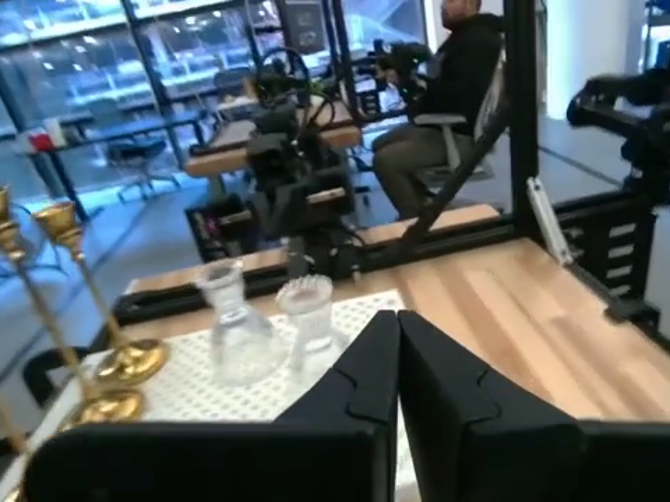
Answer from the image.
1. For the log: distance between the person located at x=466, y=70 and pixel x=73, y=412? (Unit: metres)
approx 2.38 meters
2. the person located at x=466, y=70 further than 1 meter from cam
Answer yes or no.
yes
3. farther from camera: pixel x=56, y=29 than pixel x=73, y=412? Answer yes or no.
yes
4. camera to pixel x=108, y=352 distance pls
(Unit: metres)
Around 0.47 meters.
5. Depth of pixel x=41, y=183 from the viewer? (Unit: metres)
The camera is 4.48 meters from pixel x=41, y=183.
